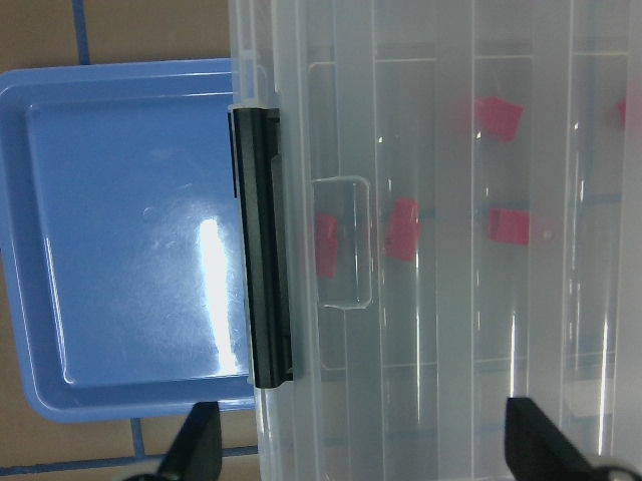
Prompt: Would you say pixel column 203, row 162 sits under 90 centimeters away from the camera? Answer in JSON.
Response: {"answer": true}

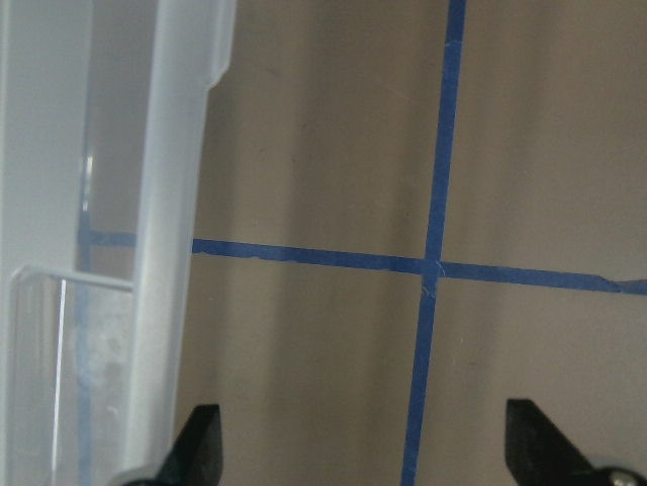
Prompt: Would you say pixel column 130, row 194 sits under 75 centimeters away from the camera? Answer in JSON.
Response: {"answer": true}

